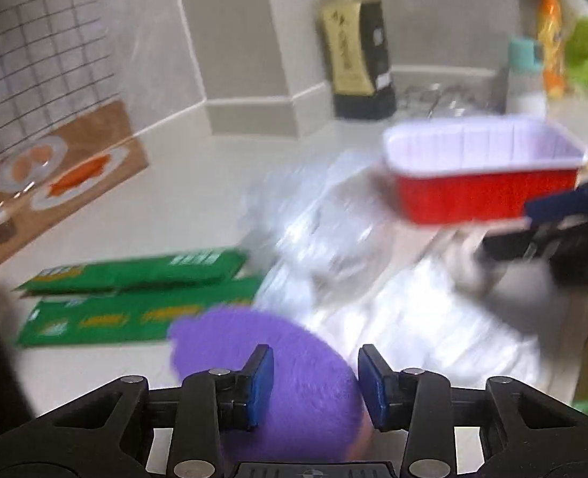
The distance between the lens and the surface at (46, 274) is 34 cm.
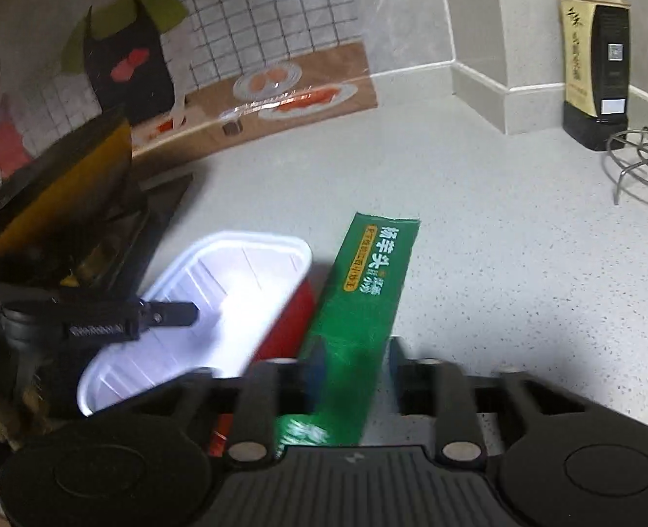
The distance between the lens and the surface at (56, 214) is 27 cm.
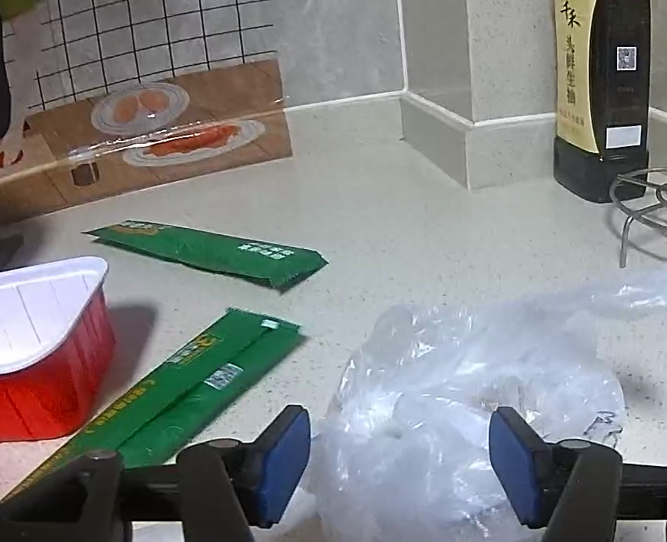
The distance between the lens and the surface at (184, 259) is 41 cm.
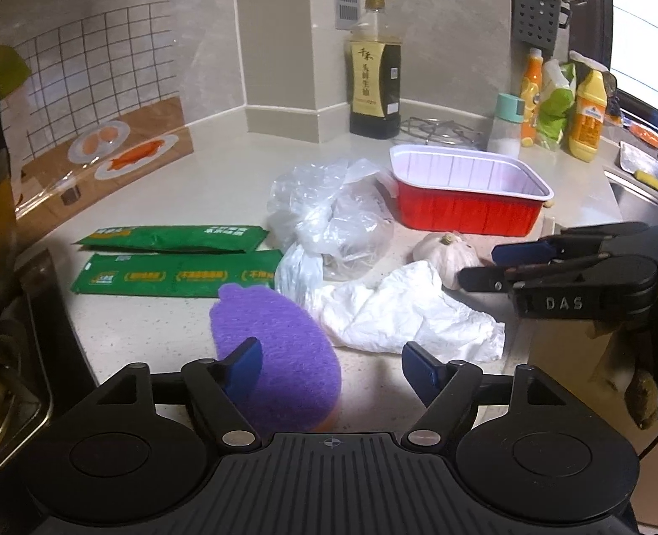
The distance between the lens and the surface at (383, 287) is 20 cm.
